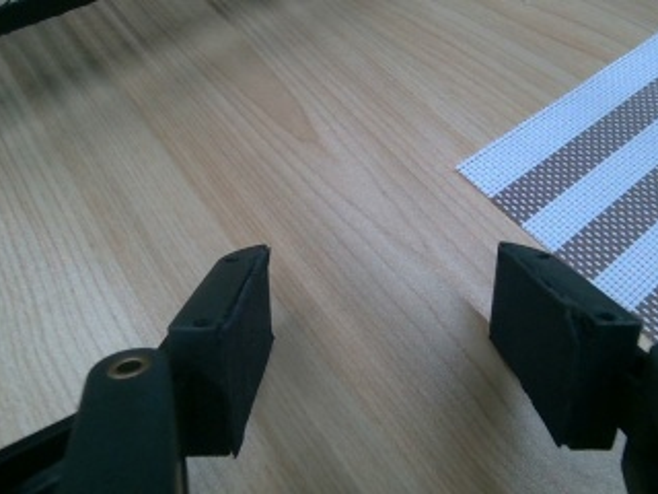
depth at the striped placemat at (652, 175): 5.0 in
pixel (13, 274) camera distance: 4.6 in
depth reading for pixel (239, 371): 2.8 in
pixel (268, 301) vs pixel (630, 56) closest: pixel (268, 301)
